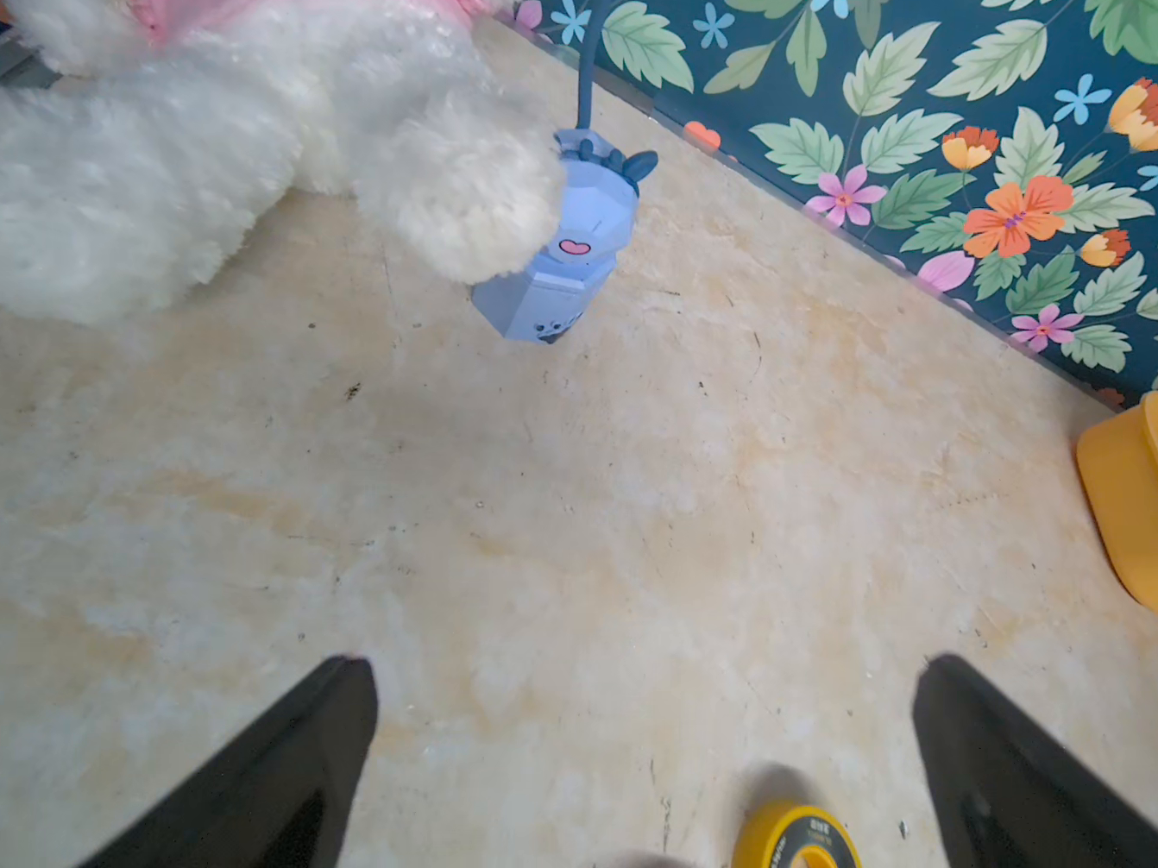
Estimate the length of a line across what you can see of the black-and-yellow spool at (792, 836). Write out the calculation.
Actual size ≈ 4.8 cm
Edges: (739, 836), (848, 836)
Apparent size = 848 - 739 = 109 px
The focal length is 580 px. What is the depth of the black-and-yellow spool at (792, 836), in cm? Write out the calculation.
Distance from the camera = focal length × actual size / apparent size = 580 × 4.8 / 109 = 25.5 cm
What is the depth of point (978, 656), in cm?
35.0
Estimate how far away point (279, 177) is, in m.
0.226
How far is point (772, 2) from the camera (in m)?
0.381
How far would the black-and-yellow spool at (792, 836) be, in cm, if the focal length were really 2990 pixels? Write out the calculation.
Distance from the camera = focal length × actual size / apparent size = 2990 × 4.8 / 109 = 131.7 cm
